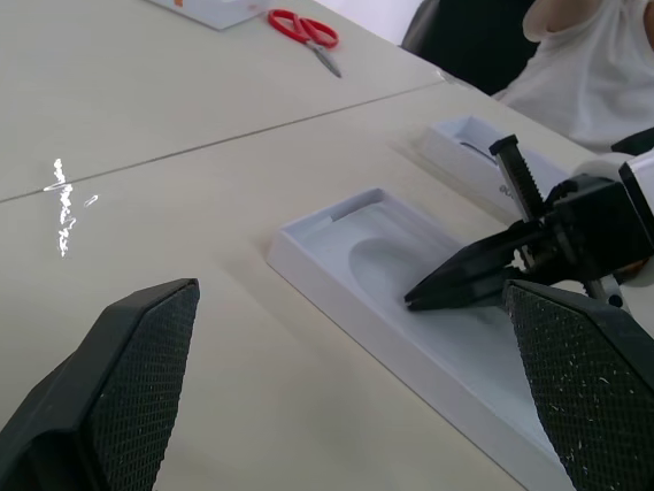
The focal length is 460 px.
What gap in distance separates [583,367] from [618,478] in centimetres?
1.7

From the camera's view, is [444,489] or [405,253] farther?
[405,253]

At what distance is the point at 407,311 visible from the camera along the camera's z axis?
8.85 inches

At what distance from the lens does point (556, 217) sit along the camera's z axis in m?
0.21

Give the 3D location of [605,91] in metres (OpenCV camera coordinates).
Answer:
(0.506, -0.281, 0.834)

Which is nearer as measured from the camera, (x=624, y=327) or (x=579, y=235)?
(x=624, y=327)

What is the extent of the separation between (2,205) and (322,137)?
22.3 cm

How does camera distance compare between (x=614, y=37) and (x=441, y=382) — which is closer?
(x=441, y=382)

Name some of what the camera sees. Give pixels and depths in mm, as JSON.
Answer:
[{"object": "white shirt", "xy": [598, 55], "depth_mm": 823}]

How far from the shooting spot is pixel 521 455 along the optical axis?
178 millimetres

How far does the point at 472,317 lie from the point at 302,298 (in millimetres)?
93

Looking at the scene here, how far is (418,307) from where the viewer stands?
22.5 cm

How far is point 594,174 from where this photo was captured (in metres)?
0.23

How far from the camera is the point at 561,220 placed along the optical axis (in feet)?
0.69

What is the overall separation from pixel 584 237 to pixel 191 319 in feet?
0.61

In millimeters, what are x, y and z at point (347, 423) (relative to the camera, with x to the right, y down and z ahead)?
(8, 66, 166)

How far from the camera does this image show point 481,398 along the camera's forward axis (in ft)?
0.60

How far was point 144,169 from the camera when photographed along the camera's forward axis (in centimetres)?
24.0
